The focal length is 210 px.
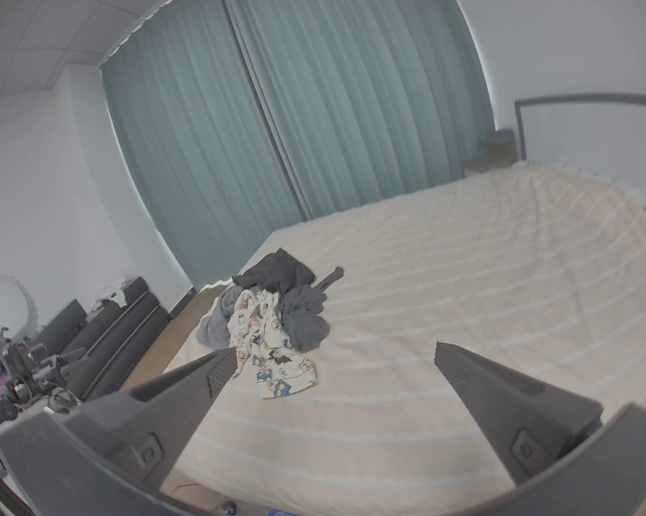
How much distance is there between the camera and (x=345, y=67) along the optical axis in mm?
1161

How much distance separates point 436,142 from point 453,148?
169 millimetres

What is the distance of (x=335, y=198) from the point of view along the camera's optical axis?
1.661 m

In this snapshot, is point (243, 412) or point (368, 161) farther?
point (368, 161)

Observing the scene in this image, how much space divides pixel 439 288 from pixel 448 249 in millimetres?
203

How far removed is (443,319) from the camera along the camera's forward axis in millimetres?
440

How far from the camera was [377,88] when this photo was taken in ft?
3.989

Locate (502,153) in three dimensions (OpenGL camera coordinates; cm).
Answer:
(136.1, 77.0, -117.7)

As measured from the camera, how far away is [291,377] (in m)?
0.458

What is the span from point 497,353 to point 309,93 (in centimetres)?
173.7

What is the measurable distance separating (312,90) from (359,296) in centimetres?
148.0

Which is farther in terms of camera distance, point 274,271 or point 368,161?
point 368,161

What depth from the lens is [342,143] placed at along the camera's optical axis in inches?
56.99

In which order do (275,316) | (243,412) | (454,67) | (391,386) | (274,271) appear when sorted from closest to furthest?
1. (391,386)
2. (243,412)
3. (275,316)
4. (274,271)
5. (454,67)

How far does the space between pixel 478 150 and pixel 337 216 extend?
52.87 inches

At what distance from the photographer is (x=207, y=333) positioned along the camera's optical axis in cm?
63.2

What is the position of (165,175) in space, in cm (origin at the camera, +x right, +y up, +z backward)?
(-151.9, 75.7, -165.9)

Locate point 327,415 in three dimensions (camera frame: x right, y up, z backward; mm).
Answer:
(7, -305, -359)

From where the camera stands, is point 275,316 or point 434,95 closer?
point 275,316

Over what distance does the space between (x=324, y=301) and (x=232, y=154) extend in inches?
59.24

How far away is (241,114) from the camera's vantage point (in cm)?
137.2

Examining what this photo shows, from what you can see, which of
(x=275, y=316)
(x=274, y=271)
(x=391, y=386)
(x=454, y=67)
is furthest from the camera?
(x=454, y=67)

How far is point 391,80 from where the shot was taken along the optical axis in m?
1.175
